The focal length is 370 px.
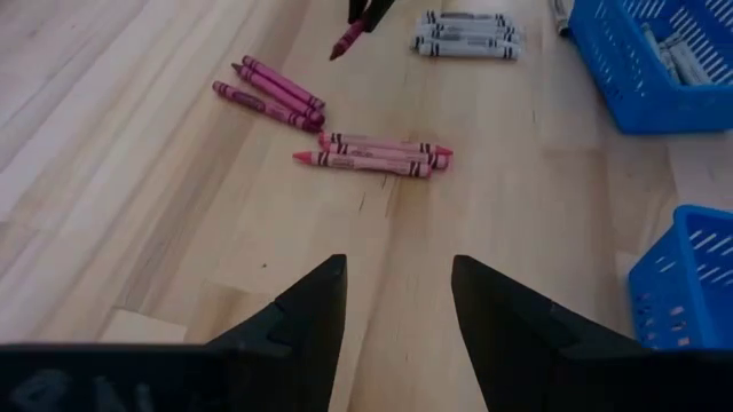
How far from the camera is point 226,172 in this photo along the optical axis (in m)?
0.24

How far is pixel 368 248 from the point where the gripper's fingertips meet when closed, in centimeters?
11.3

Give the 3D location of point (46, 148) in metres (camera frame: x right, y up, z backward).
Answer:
(-0.218, 0.042, -0.249)

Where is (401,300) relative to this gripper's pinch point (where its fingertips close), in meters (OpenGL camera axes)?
(0.008, -0.032, -0.098)

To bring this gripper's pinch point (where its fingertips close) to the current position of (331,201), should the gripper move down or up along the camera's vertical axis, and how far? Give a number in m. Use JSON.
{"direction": "up", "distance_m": 0.024}

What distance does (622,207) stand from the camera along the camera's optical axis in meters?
0.24

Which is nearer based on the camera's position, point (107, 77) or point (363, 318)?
point (363, 318)

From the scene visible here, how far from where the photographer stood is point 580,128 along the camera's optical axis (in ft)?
0.90

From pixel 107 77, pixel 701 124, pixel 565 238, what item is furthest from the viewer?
pixel 107 77

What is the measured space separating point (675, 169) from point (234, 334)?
0.31 metres

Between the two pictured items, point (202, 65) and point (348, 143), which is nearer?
point (348, 143)

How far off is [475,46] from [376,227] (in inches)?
7.18

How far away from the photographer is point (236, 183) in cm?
24.1

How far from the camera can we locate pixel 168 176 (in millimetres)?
241

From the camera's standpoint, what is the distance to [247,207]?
0.763ft

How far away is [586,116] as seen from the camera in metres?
0.28

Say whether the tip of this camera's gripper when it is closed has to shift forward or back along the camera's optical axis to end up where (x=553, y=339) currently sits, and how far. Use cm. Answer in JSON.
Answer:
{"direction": "back", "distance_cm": 4.9}

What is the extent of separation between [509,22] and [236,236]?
28.5cm

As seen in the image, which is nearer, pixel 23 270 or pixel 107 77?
pixel 23 270

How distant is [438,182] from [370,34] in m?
0.15

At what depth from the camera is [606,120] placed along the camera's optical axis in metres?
0.28

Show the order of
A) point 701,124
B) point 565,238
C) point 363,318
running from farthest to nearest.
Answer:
1. point 701,124
2. point 565,238
3. point 363,318

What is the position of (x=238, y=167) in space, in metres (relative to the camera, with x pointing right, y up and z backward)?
(-0.086, 0.028, -0.247)

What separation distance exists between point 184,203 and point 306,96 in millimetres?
111

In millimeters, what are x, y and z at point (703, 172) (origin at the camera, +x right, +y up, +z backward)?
(235, 26, -258)

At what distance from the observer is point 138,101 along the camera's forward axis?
27.2cm

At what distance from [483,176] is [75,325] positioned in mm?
254
